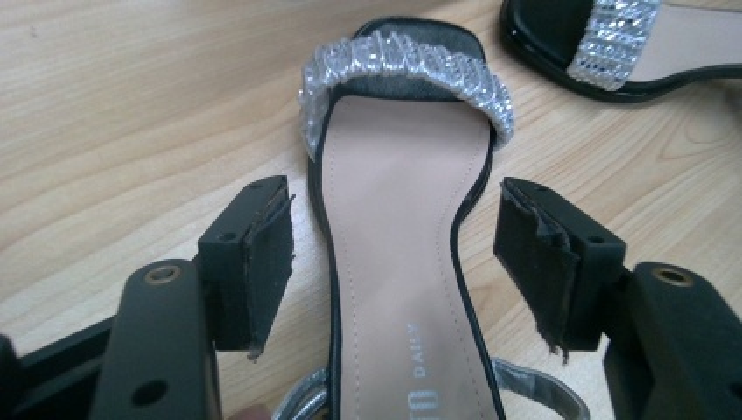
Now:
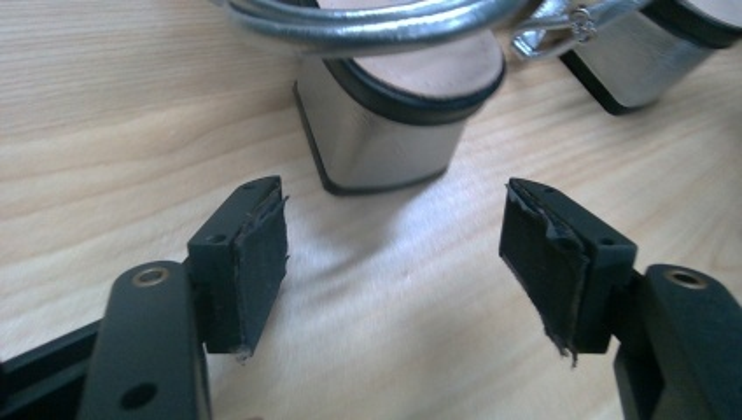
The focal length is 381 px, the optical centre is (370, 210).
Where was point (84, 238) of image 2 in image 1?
[234, 179]
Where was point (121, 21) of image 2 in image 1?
[209, 21]
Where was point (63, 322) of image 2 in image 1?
hidden
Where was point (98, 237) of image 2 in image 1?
[242, 177]
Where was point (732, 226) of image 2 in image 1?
[684, 126]
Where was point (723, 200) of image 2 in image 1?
[680, 106]
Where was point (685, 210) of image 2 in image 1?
[647, 117]
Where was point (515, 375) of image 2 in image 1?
hidden
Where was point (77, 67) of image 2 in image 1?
[192, 62]
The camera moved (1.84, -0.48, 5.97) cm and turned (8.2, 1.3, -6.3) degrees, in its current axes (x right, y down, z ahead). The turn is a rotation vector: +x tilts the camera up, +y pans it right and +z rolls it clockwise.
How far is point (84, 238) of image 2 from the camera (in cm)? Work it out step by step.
In image 1: (234, 179)
Lens distortion: small
Without the rotation = (234, 179) rotated by (-8.2, -1.3, 6.3) degrees = (226, 218)
Shift in x = 226 − 84 = 142 px
Pixels from centre = 226 − 370 = -144 px
Depth = (focal length × move right − pixels from centre × move ahead) ÷ shift = (381 × 1.84 − (-144) × 5.97) ÷ 142 = (701.04 − (-859.68)) ÷ 142 = 1560.72 ÷ 142 = 11.0 cm
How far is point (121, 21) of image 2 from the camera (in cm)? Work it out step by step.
In image 1: (209, 21)
Lens distortion: small
Without the rotation = (209, 21) rotated by (-8.2, -1.3, 6.3) degrees = (227, 68)
Shift in x = 227 − 121 = 106 px
Pixels from centre = 227 − 370 = -143 px
Depth = (focal length × move right − pixels from centre × move ahead) ÷ shift = (381 × 1.84 − (-143) × 5.97) ÷ 106 = (701.04 − (-853.71)) ÷ 106 = 1554.75 ÷ 106 = 14.7 cm
